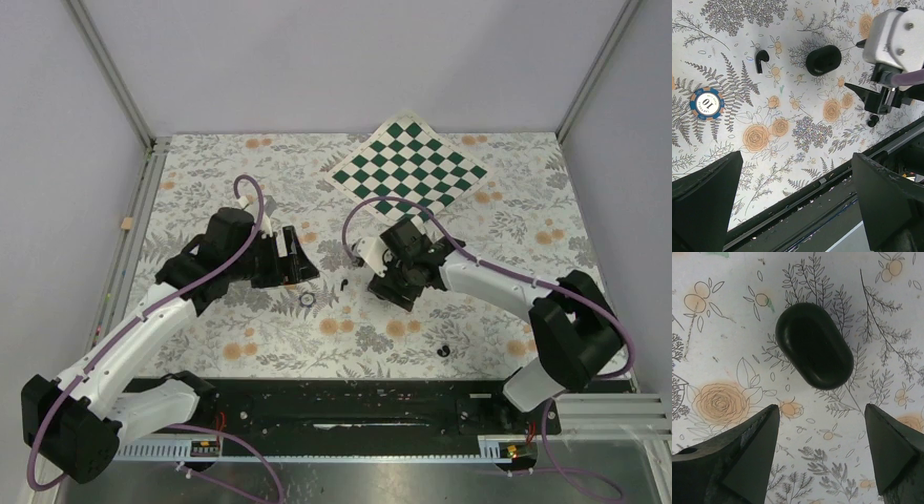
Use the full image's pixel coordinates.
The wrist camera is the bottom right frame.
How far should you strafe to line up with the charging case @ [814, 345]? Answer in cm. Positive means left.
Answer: +0.5
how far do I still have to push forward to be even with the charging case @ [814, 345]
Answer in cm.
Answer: 3.0
